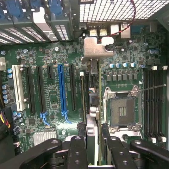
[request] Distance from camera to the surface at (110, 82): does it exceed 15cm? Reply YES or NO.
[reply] YES.
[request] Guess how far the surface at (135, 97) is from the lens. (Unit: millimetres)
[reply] 276mm.
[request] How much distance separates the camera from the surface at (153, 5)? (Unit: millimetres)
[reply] 178mm.
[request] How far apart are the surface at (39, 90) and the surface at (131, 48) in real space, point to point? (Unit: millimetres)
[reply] 195mm.
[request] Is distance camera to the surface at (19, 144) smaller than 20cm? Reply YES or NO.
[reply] NO.
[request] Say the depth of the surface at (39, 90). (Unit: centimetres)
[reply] 26.7cm.
